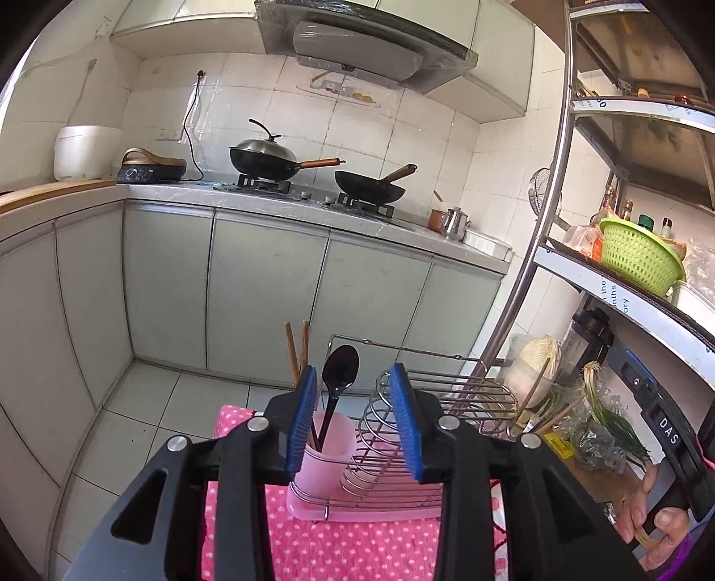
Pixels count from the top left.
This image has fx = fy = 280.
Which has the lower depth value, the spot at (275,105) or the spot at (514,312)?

It's the spot at (514,312).

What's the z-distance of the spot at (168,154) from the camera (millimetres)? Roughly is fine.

Looks like 1063 mm.

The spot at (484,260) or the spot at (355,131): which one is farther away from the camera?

The spot at (355,131), by depth.

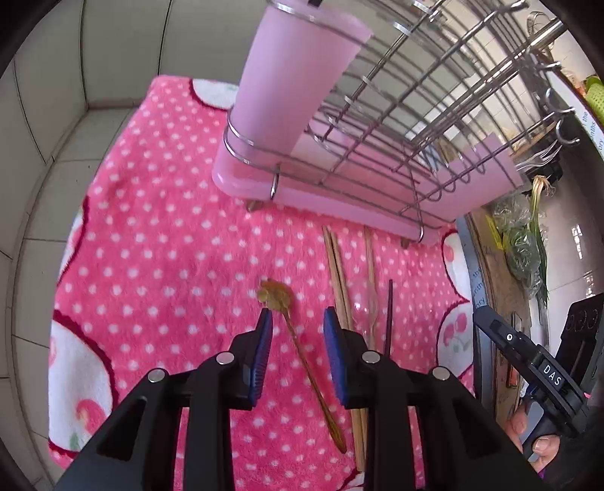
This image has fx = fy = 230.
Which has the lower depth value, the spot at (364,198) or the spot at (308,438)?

It's the spot at (308,438).

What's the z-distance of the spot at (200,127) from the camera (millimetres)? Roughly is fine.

Looks like 201 mm.

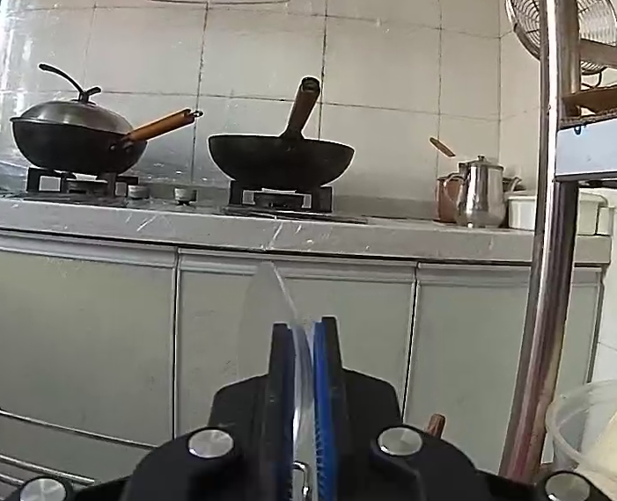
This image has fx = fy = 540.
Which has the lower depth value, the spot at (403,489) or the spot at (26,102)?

It's the spot at (403,489).

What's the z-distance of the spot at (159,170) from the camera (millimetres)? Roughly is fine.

Looks like 1407 mm.

